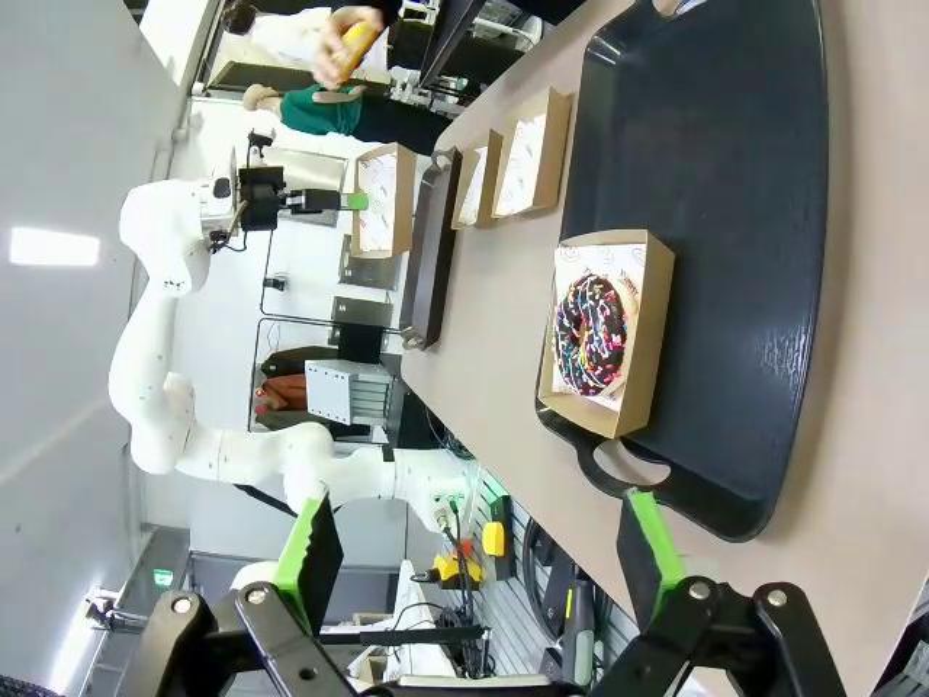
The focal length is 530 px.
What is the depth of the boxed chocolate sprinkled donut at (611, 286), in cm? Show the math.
Physical size ≈ 15.1 cm
Opposite edges: (592, 431), (617, 231)
Size in pixels = √((617 - 592)² + (431 - 231)²) = 202 px
Depth = focal length × physical size / size in pixels = 530 × 15.1 / 202 = 39.6 cm
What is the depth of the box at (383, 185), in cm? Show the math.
Physical size ≈ 15.1 cm
Opposite edges: (380, 257), (386, 145)
Size in pixels = √((386 - 380)² + (257 - 145)²) = 112 px
Depth = focal length × physical size / size in pixels = 530 × 15.1 / 112 = 71.5 cm
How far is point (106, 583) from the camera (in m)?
3.168
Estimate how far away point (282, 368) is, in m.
4.100
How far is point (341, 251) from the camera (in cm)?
460.2
